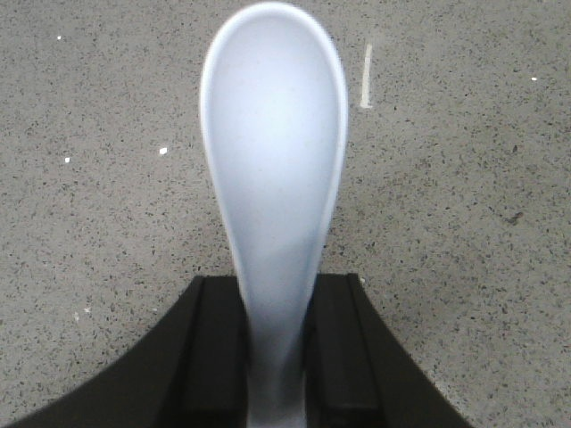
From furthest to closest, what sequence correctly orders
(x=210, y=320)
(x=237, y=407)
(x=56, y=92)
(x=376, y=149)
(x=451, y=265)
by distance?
(x=56, y=92) → (x=376, y=149) → (x=451, y=265) → (x=210, y=320) → (x=237, y=407)

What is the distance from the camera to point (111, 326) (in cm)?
30.6

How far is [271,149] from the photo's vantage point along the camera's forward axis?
0.11 metres

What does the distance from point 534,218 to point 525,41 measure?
0.15m

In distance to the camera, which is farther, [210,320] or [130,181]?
[130,181]

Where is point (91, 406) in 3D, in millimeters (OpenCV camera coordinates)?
(-27, 31, 64)

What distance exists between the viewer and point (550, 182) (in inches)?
12.60

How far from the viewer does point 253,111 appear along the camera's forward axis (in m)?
0.11

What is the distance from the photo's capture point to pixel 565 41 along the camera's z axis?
0.36 metres

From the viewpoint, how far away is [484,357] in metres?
0.28

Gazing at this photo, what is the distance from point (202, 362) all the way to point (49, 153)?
331 millimetres

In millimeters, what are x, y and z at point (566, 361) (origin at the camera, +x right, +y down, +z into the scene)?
(182, 104, 278)

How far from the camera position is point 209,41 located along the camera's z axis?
39.1 cm

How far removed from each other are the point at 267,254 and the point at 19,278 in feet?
0.93

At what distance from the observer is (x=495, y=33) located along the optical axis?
0.37m

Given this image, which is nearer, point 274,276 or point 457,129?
point 274,276

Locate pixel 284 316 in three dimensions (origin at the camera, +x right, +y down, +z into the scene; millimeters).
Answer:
(2, 29, 104)

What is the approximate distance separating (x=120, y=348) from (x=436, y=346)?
208mm

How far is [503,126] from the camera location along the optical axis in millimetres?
339

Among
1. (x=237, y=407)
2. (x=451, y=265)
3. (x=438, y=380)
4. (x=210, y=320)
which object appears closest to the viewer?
(x=237, y=407)

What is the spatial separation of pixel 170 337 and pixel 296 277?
0.04 m

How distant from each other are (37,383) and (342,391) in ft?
0.96

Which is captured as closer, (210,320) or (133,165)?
(210,320)
